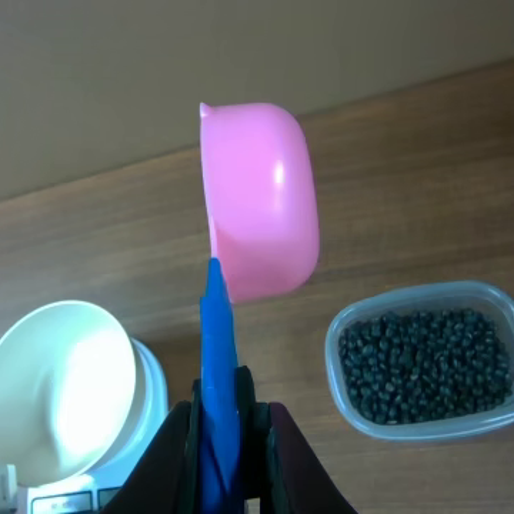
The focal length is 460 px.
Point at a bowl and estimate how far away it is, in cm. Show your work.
Pixel: (451, 294)
Endpoints: (421, 285), (447, 439)
Size in pixels = √((447 − 421)² + (439 − 285)²) = 156 px
Real size ≈ 12.3 cm
Depth = focal length × real size ÷ size in pixels = 460 × 12.3 ÷ 156 = 36.3 cm
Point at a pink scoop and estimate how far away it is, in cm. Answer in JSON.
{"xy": [257, 173], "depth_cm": 13.7}
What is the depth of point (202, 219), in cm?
58.2
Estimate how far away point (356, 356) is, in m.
0.396
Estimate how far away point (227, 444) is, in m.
0.079
